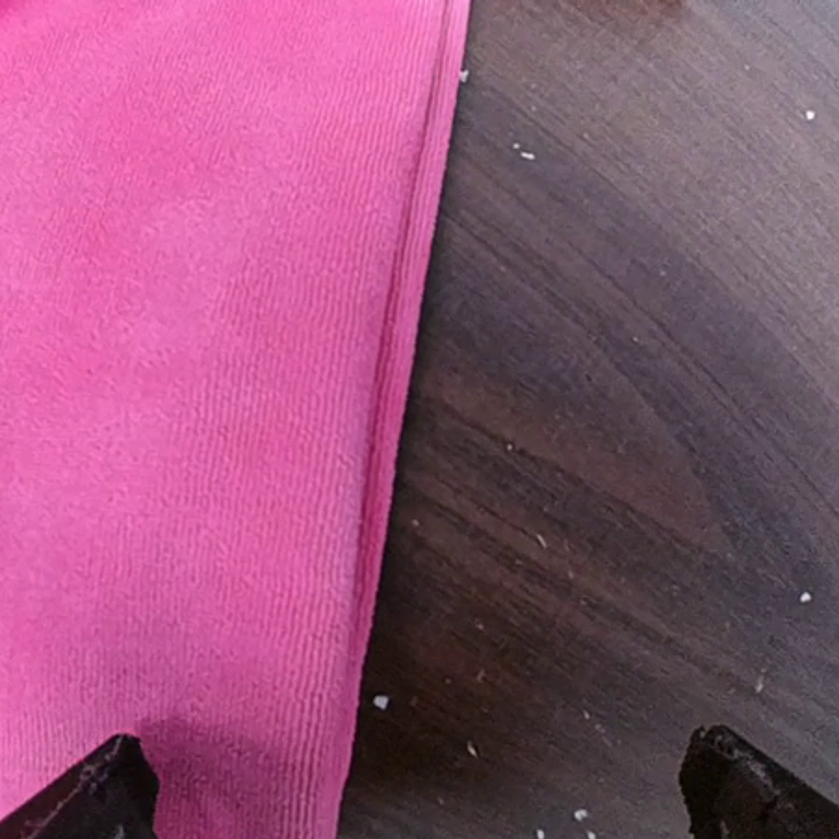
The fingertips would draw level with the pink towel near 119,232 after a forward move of 5.1 cm.
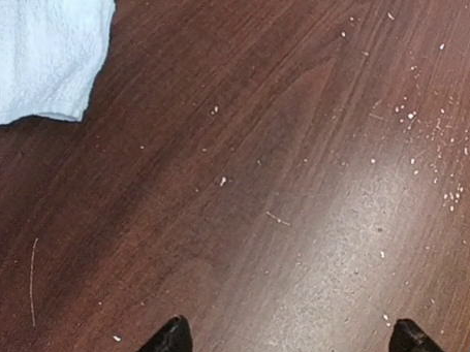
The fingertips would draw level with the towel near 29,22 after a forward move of 10.8 cm.
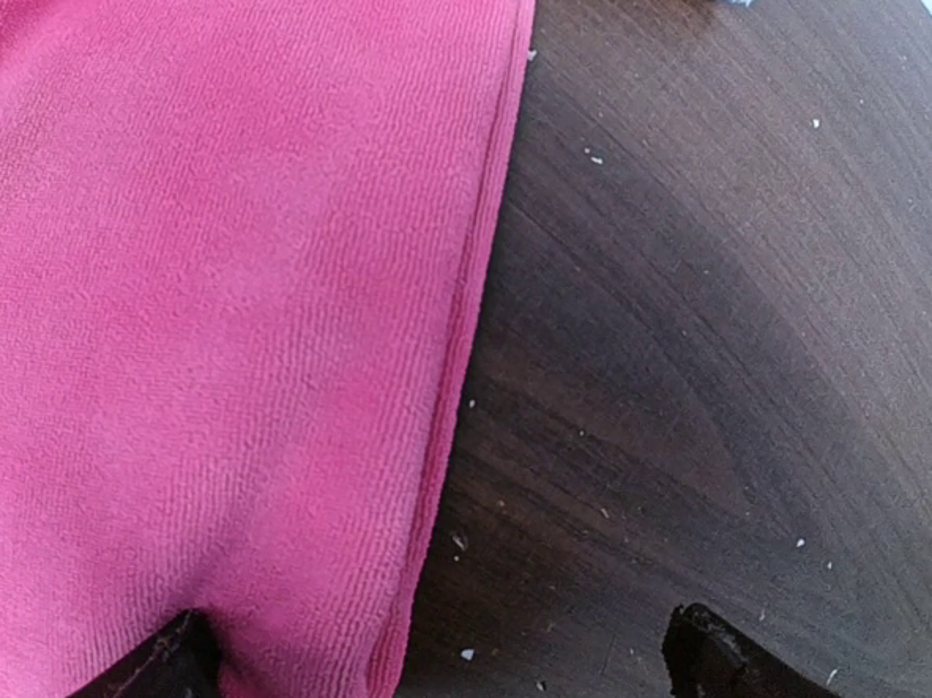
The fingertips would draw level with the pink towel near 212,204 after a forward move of 3.4 cm.
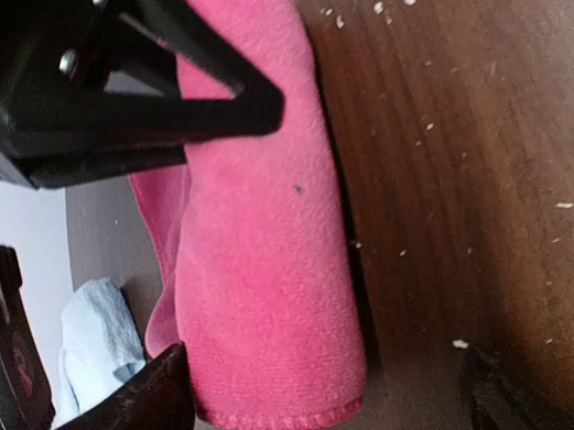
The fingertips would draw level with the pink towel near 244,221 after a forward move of 1.9 cm.
